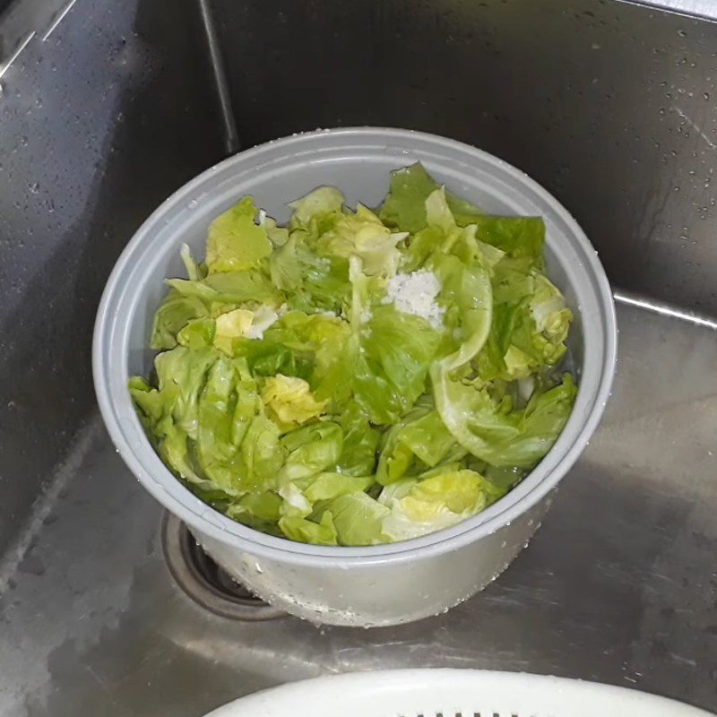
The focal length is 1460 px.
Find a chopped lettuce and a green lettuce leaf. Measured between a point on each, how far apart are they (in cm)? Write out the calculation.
Chopped lettuce: at (358, 365), depth ≈ 70.5 cm
Green lettuce leaf: at (435, 503), depth ≈ 67.3 cm
Offset in the image plane ≈ 7.3 cm
Depth offset = 70.5 - 67.3 = 3.2 cm
Distance = sqrt(offset in the image plane^2 + depth offset^2) = sqrt(7.3^2 + 3.2^2) = 8.0 cm
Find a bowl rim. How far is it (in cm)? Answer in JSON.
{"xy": [336, 553], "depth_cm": 64.0}
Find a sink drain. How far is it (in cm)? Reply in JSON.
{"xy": [209, 577], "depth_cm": 80.2}
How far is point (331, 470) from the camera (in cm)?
69.8
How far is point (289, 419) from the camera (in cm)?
70.3
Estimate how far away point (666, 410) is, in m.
0.84
